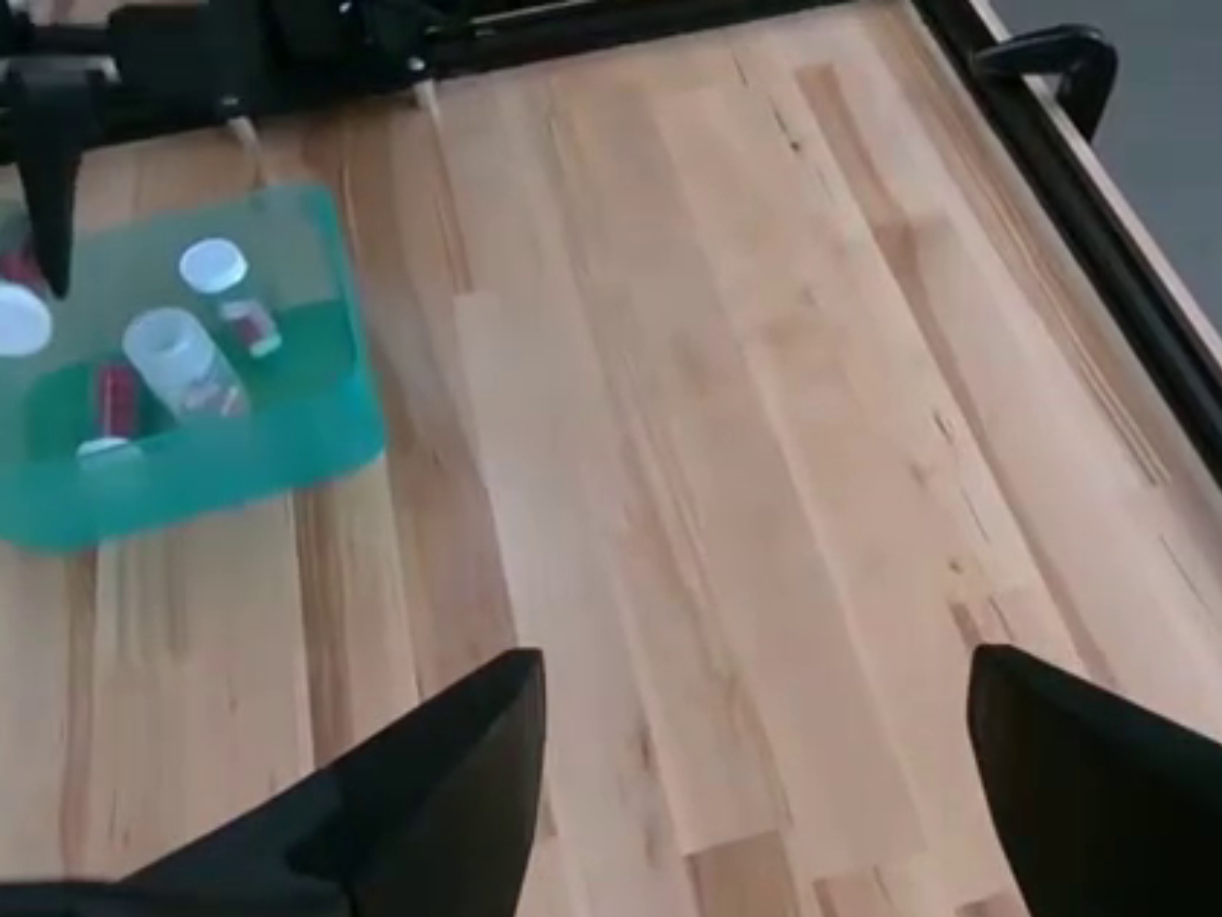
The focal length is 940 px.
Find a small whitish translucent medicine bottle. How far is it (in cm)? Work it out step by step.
Location: (169, 346)
Endpoints: (152, 390), (217, 346)
Apparent size = √((217 − 152)² + (390 − 346)²) = 78 px
Physical size ≈ 3.3 cm
Depth = focal length × physical size / apparent size = 940 × 3.3 / 78 = 39.8 cm
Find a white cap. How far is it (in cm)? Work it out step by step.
Location: (7, 320)
Endpoints: (5, 282), (5, 355)
Apparent size = 355 − 282 = 73 px
Physical size ≈ 2.8 cm
Depth = focal length × physical size / apparent size = 940 × 2.8 / 73 = 36.1 cm
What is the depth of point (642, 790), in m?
0.360
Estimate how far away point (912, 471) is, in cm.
42.5
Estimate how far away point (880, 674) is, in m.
0.380
